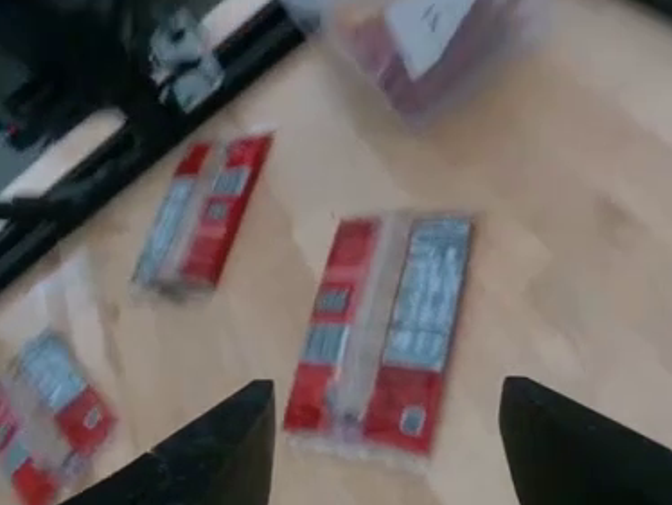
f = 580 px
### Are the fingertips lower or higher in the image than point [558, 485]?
Higher.

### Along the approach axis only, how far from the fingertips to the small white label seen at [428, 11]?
31.7 cm.

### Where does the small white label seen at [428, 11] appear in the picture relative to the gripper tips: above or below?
Above.

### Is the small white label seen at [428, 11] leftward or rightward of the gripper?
Right.

